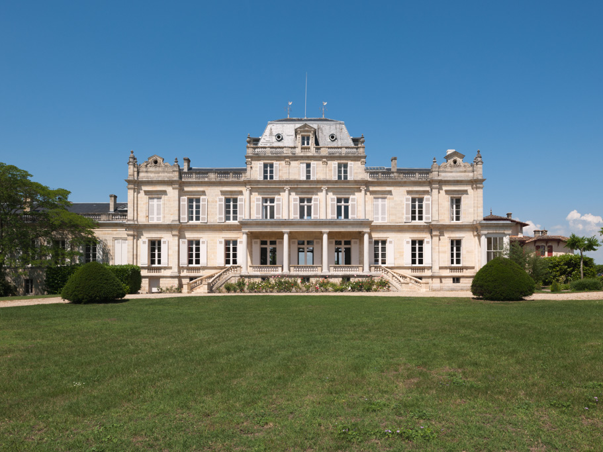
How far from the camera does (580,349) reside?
972 cm

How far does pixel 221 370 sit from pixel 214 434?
288 centimetres

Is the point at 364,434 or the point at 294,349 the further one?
the point at 294,349

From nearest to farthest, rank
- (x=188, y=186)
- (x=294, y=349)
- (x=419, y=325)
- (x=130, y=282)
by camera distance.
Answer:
(x=294, y=349)
(x=419, y=325)
(x=130, y=282)
(x=188, y=186)

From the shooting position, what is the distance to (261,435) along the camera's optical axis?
569cm

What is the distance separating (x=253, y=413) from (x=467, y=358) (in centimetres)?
511

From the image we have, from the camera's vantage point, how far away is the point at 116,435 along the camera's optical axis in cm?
570

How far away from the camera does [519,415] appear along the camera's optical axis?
623 cm

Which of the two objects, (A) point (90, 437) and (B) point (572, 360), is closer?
(A) point (90, 437)

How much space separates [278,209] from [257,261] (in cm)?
490

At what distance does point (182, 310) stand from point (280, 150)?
21419 millimetres

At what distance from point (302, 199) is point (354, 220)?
5025mm

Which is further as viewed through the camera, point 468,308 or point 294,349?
point 468,308

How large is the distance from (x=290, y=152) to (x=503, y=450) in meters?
33.8

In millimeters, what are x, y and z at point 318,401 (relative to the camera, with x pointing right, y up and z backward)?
(269, -2742, -6828)

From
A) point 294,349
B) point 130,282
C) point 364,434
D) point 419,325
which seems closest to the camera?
point 364,434

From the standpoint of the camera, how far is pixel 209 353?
1008 centimetres

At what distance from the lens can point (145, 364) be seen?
9.10 meters

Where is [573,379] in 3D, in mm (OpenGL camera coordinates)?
(4731, -2669, -7590)

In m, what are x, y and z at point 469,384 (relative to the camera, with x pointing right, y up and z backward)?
(2.91, -2.74, -7.55)

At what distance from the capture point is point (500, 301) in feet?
72.7

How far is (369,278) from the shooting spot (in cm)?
3331

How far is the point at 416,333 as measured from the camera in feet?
40.3
